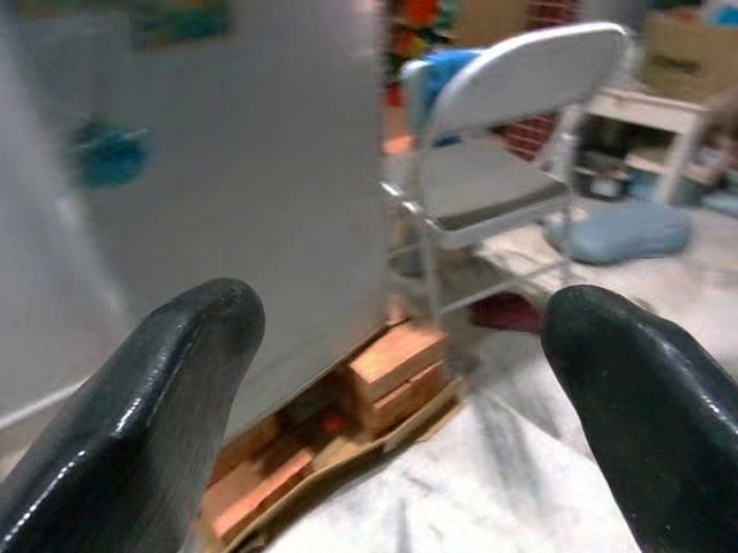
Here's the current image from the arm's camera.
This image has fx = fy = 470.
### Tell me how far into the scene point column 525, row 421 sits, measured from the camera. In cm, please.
around 100.6 centimetres

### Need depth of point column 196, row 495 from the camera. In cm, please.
around 7.6 centimetres

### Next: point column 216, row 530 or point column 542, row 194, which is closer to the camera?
point column 216, row 530

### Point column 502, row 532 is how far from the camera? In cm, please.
around 82.9 centimetres

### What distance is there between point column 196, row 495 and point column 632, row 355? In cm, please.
around 7.4 centimetres

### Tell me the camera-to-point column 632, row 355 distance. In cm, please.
around 7.6 centimetres

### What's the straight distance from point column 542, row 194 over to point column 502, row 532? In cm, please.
around 67.6 centimetres

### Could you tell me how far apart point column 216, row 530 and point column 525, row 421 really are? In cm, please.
around 64.0 centimetres

